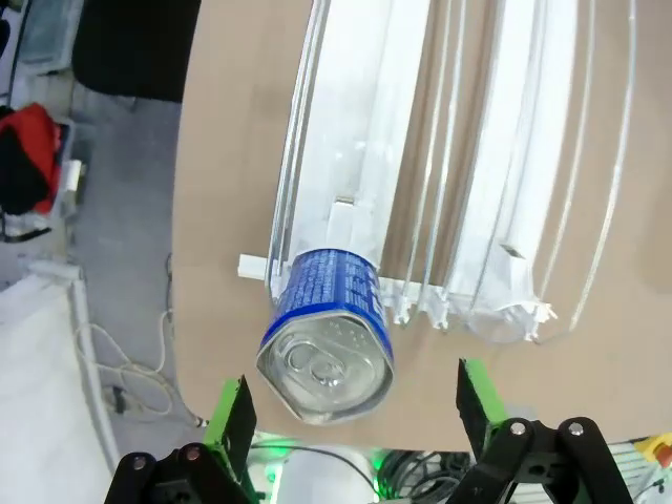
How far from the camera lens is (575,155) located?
0.245 m

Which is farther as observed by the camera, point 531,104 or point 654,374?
point 654,374

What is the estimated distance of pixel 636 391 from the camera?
12.73 inches

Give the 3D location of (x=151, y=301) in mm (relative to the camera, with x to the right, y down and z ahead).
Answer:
(-721, 114, 1304)

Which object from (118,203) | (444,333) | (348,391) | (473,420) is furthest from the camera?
(118,203)

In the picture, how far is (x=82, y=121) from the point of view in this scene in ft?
3.550

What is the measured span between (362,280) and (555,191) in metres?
0.188

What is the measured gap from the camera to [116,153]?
3.698 feet

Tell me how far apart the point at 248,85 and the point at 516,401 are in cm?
35.0

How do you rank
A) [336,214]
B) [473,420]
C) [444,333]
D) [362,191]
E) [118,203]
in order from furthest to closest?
[118,203], [444,333], [362,191], [336,214], [473,420]

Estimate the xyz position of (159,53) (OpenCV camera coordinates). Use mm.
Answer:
(-405, -480, 670)

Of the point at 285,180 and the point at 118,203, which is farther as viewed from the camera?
the point at 118,203

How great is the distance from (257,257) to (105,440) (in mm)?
1898

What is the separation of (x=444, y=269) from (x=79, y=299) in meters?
1.534

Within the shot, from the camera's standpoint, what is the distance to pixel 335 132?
24.1 centimetres

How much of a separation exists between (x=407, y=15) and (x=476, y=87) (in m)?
0.069

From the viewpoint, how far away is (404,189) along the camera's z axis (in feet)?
0.838

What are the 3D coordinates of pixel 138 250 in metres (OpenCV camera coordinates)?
(-0.744, -0.077, 1.240)

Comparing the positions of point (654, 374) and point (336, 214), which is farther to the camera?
point (654, 374)

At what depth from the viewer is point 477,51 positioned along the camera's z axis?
0.222 meters

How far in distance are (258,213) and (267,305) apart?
71 millimetres

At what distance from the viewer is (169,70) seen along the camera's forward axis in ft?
2.255

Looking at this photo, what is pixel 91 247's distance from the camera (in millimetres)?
1237
